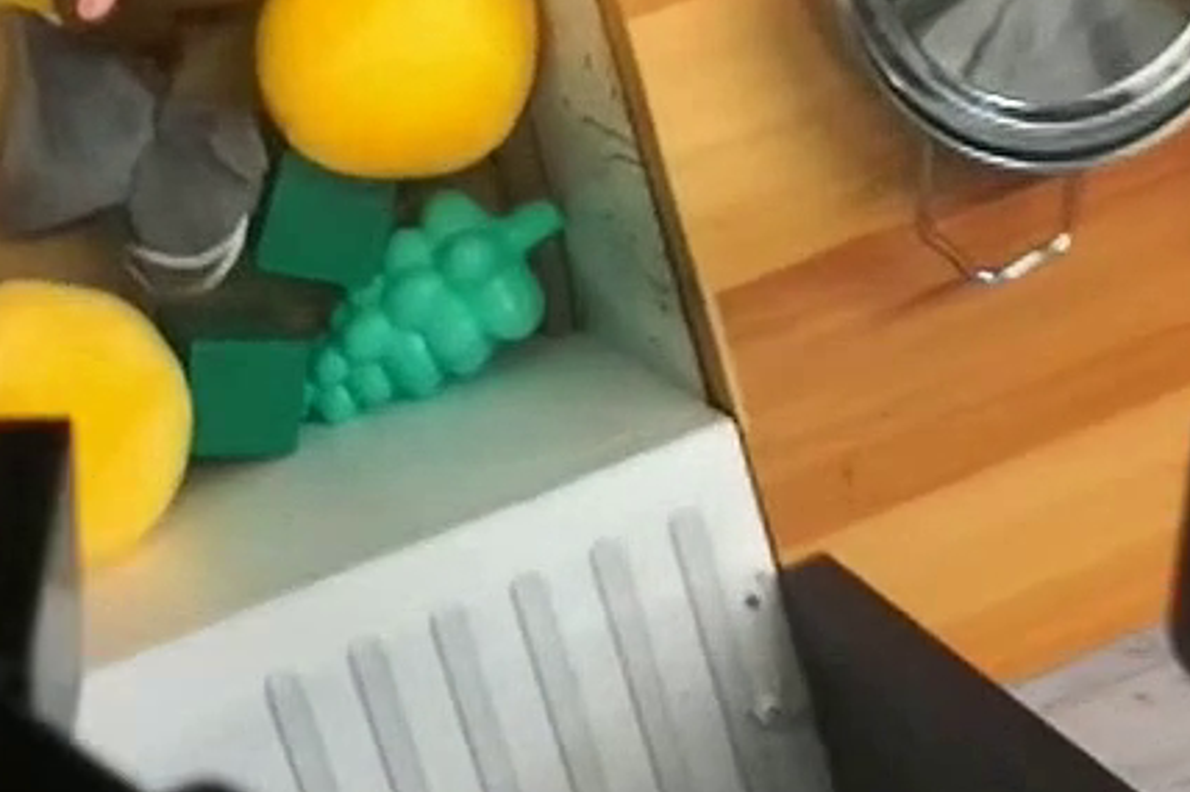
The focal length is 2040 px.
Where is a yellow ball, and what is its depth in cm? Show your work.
Pixel: (393, 37)
Edge pixels: (259, 37), (538, 37)
Size in pixels = 538 − 259 = 279 px
True size ≈ 6.0 cm
Depth = focal length × true size / size in pixels = 2040 × 6.0 / 279 = 43.9 cm
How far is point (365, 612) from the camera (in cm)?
42.9
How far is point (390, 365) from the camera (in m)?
0.49
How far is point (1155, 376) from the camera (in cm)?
47.2
